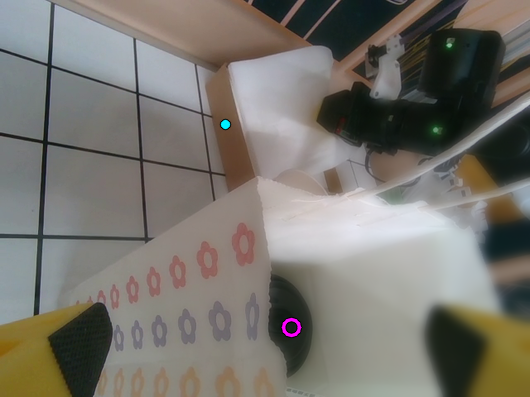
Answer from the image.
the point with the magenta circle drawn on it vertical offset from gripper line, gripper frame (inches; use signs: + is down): +6.0
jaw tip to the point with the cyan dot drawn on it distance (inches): 16.5
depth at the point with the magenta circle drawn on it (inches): 11.2
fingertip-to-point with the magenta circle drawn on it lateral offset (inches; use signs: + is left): -0.9
